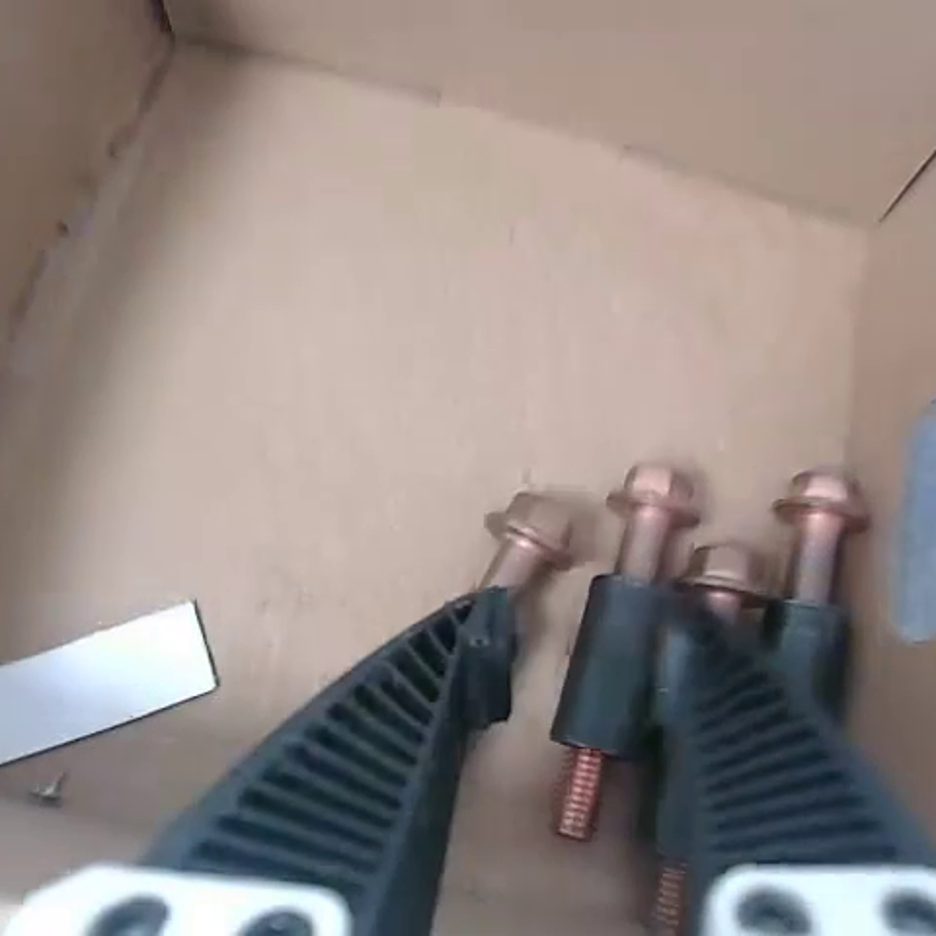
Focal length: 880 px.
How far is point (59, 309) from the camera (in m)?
0.184
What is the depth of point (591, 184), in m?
0.216
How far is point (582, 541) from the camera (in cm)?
19.2
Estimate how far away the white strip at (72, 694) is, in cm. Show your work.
Real span ~ 1.8 cm
Edge pixels: (56, 647), (87, 737)
Span in pixels = sqrt((87 - 56)**2 + (737 - 647)**2) = 95 px
Distance = focal length * real span / span in pixels = 880 * 1.8 / 95 = 16.7 cm
